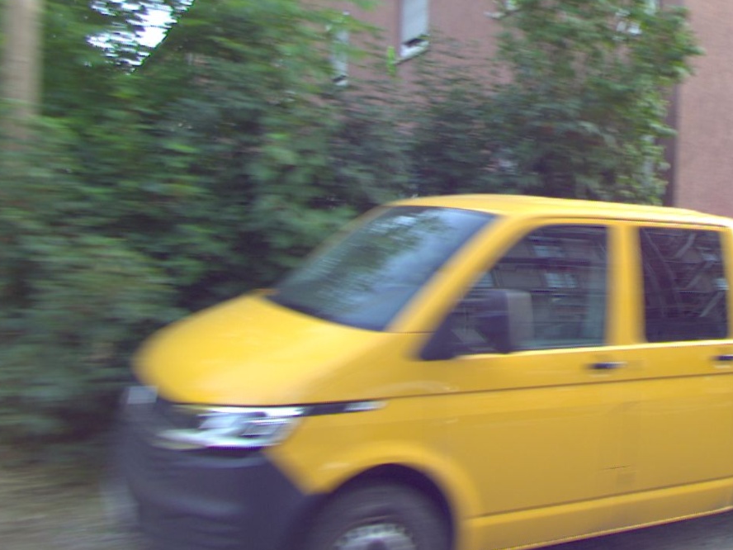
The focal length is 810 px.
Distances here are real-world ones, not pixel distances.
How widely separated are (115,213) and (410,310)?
328 centimetres

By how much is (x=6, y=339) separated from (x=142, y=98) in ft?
10.3

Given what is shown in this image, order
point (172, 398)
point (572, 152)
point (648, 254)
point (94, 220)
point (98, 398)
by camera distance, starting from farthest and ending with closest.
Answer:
point (572, 152) → point (94, 220) → point (98, 398) → point (648, 254) → point (172, 398)

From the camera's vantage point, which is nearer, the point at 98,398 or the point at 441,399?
the point at 441,399

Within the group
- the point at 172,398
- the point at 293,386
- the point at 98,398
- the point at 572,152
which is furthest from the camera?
the point at 572,152

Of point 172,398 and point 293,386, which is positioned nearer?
point 293,386

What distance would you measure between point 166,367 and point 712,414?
281 cm

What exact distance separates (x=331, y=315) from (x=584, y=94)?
4.02m

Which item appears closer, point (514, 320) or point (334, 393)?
point (334, 393)

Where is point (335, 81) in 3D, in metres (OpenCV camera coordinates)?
(-0.25, -1.65, 7.37)

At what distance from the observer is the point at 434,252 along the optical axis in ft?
11.8

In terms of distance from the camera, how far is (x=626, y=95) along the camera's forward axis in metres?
6.61

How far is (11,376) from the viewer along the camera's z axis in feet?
14.1

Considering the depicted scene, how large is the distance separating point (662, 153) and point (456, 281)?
526 centimetres

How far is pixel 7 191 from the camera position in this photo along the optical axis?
5511 millimetres

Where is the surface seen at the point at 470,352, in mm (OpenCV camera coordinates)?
(466, 333, 3603)

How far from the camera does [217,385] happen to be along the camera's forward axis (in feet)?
11.1

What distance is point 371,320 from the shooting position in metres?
3.51

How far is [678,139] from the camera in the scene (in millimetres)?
7991

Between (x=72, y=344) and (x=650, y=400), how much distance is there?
3220 mm

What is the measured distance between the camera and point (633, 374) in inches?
156

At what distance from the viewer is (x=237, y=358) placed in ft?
11.3

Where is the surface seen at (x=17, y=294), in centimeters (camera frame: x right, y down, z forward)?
(-225, 12, 572)
